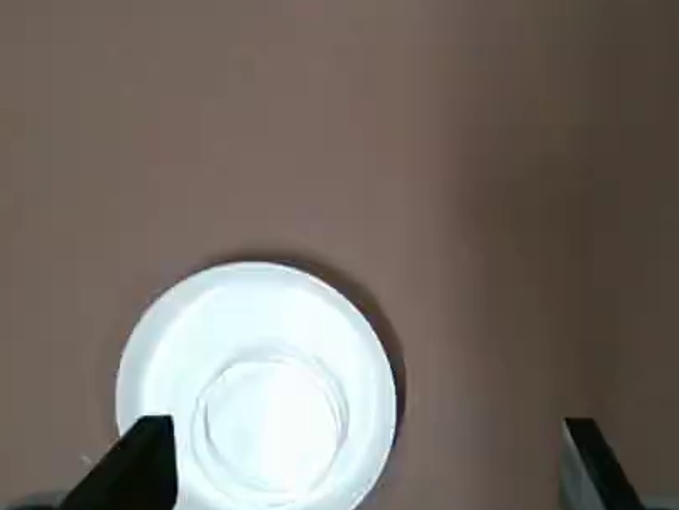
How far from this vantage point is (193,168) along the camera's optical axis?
450 mm

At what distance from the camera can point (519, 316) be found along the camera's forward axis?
420 mm

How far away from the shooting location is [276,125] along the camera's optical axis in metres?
0.44

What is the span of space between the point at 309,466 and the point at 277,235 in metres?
0.15

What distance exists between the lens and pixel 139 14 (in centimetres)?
44.9

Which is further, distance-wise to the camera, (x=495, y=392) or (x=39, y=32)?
(x=39, y=32)

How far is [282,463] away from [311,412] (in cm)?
3.9

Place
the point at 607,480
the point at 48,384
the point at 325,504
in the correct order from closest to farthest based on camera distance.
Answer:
the point at 607,480, the point at 325,504, the point at 48,384

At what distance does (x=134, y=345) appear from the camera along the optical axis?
1.476 ft

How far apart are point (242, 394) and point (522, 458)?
189 mm

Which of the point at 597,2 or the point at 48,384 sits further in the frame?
the point at 48,384

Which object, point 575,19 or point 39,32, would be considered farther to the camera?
point 39,32

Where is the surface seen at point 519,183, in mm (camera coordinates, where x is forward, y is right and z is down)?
(415, 117, -47)

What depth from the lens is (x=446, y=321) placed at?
429mm

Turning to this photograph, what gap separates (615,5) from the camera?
1.301 ft

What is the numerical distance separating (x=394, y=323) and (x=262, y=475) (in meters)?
0.13

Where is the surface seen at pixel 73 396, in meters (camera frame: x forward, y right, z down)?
(0.475, -0.180, 0.096)

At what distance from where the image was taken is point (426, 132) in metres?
0.42

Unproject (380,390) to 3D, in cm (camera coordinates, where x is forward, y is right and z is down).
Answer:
(42.8, 2.8, 8.7)

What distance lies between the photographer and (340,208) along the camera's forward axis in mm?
435

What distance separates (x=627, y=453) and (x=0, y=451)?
1.395 ft

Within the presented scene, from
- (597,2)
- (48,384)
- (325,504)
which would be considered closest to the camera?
(597,2)

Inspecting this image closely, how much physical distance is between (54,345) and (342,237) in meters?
0.21
